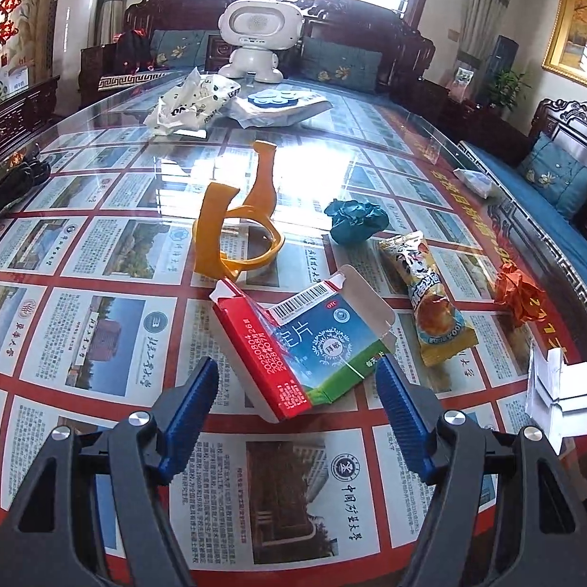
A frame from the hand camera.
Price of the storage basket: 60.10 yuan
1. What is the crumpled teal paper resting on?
The table
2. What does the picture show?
A robot gripper reaches over a table covered in printed pictures, with an open box, crumpled paper, a snack packet and other items on it.
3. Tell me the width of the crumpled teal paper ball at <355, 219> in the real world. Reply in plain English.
Maybe 47 mm.
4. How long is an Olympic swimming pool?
An Olympic swimming pool is 50 metres long.
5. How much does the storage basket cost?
The storage basket costs 60.10 yuan.
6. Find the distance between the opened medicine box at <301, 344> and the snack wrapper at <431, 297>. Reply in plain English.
92 mm
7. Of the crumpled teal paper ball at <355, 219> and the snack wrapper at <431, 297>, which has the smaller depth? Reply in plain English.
Should be the snack wrapper.
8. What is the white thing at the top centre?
A white robot-like device
